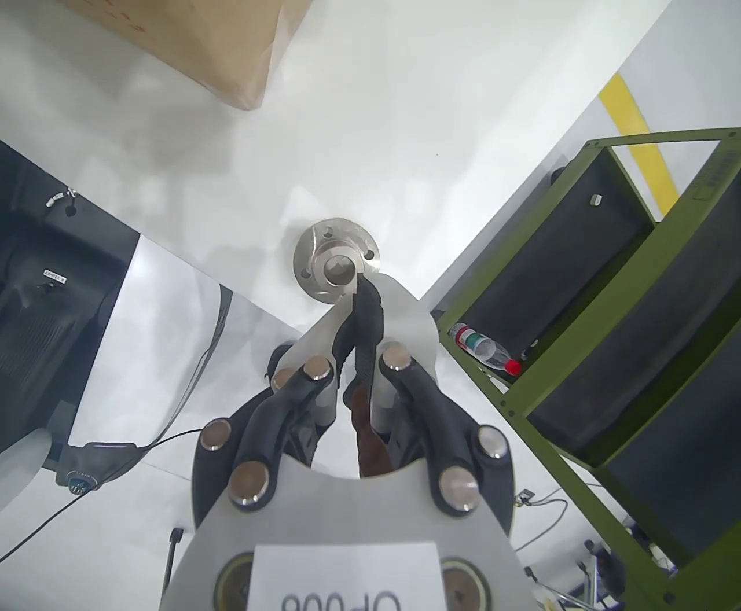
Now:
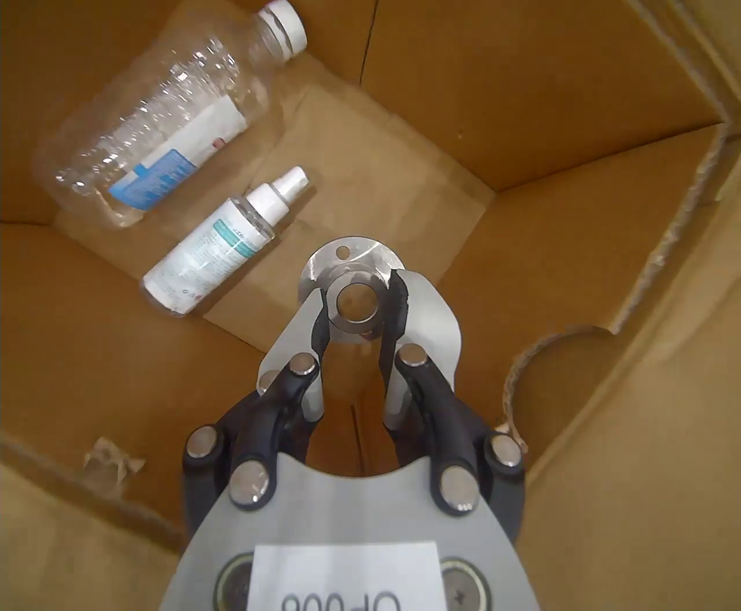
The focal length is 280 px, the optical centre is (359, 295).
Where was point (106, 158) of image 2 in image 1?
out of view
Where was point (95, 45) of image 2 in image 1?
out of view
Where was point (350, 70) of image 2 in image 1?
out of view
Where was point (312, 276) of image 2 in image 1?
moved
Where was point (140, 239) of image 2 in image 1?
out of view
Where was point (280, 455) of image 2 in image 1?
on the gripper
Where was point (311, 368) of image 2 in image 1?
on the gripper
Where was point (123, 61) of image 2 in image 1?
out of view
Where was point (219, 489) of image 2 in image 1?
on the gripper
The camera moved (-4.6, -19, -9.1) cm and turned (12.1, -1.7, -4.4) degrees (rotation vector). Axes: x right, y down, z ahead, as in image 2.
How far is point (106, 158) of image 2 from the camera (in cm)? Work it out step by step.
In image 1: out of view, so can't triangulate
Estimated depth ≈ 15.7 cm
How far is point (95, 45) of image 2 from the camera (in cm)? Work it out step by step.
In image 1: out of view, so can't triangulate
Estimated depth ≈ 14.8 cm
